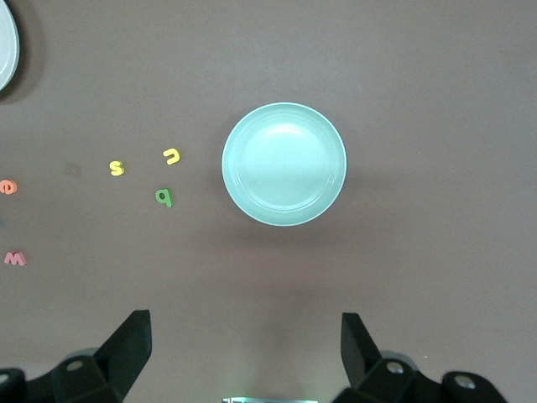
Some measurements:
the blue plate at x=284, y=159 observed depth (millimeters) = 535
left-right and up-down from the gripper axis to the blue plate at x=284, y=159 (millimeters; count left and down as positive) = [-36, -86]
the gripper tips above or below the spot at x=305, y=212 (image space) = below
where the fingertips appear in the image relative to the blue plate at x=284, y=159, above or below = below
